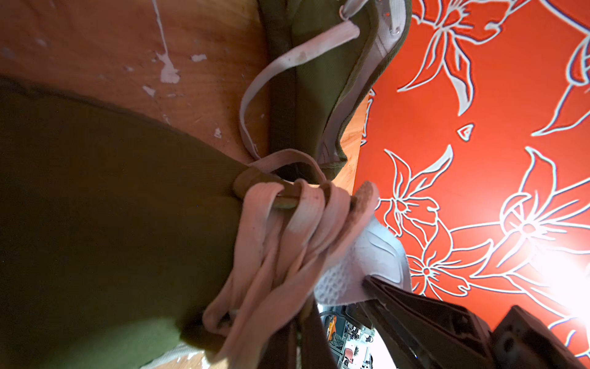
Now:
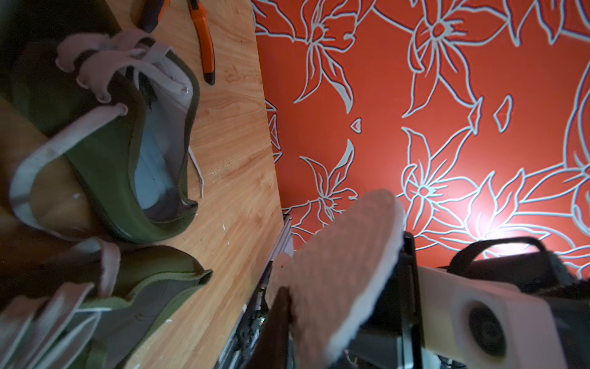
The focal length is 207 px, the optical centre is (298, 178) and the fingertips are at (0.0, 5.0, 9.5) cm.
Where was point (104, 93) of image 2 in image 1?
[354, 9]
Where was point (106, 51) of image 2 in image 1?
out of view
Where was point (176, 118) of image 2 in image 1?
[370, 64]
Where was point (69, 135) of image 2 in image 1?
[322, 42]
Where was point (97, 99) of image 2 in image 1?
[340, 15]
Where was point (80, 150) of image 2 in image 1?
[310, 66]
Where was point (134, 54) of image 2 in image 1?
out of view
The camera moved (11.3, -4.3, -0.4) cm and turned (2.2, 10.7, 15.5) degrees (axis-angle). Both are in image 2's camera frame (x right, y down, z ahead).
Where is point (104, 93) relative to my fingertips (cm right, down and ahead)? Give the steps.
In image 1: (354, 9)
Lens distortion: small
Without the rotation = (354, 9) rotated by (-2.2, -10.7, -15.5) degrees = (270, 20)
Shift in x = 270 - 104 = 166 px
Pixels from centre = 270 - 298 = -28 px
Depth = (focal length · move right - pixels from centre · move ahead) / shift = (207 · 11.3 - (-28) · (-0.4)) / 166 = (2339.1 - 11.2) / 166 = 2327.9 / 166 = 14.0 cm
Right of the camera ≈ -13.2 cm
Down from the camera ≈ -5.4 cm
Offset = (right, down, depth) - fingertips = (-13.2, -5.4, 14.0) - (0.0, 5.0, 9.5) = (-13.2, -10.4, 4.5) cm
Between the fingers? no
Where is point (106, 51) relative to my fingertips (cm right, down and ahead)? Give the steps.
In image 1: out of view, so can't triangulate
Depth by eye ≈ 13.4 cm
Right of the camera ≈ -12.5 cm
Down from the camera ≈ -7.7 cm
Offset = (right, down, depth) - fingertips = (-12.5, -7.7, 13.4) - (0.0, 5.0, 9.5) = (-12.5, -12.7, 3.9) cm
Between the fingers? no
